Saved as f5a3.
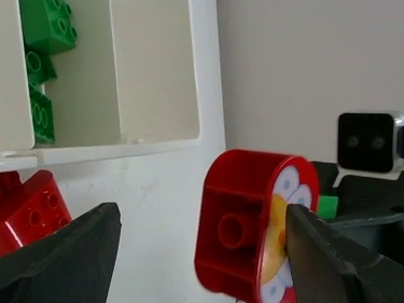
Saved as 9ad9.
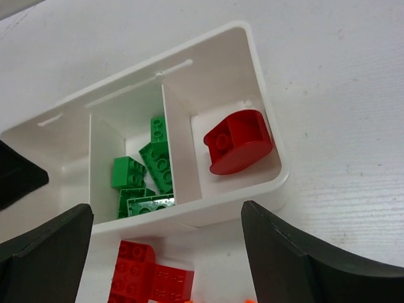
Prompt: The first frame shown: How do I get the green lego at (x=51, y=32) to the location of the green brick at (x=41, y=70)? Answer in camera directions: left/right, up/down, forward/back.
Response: left 1.8 centimetres, down 1.7 centimetres, forward 2.8 centimetres

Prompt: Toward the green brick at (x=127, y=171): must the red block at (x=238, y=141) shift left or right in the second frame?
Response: left

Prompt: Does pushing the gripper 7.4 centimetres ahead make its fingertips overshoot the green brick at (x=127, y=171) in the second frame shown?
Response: no

